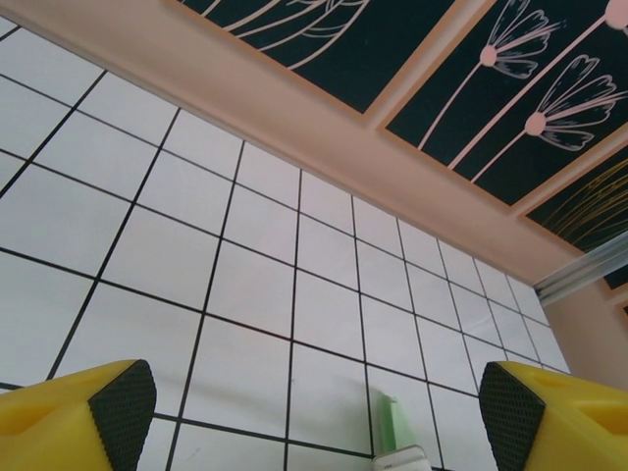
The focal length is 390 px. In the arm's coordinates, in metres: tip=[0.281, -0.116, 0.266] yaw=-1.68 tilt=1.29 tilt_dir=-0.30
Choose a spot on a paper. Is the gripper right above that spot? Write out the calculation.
Paper: pixel (390, 421)
Where the gripper would land: below the picture
Gap right in the picture ~ 0.260 m
Gap up in the picture ~ 0.109 m
Picture right, in the arm's axes = (cos(yaw), sin(yaw)) = (cos(-1.68), sin(-1.68)) = (-0.109, -0.994)
Picture up, in the arm's axes = (-sin(yaw), cos(yaw)) = (0.994, -0.109)
Move = gap right * picture right + gap up * picture up = 0.260 * (-0.109, -0.994) + 0.109 * (0.994, -0.109) = (0.080, -0.270) m
Target = tip + move = (0.281, -0.116) + (0.080, -0.270) = (0.361, -0.386) m
Distance to move = sqrt(0.080**2 + (-0.270)**2) = 0.282 m
Lined up (within 0.02 m)? 0.282 >= 0.02, so no
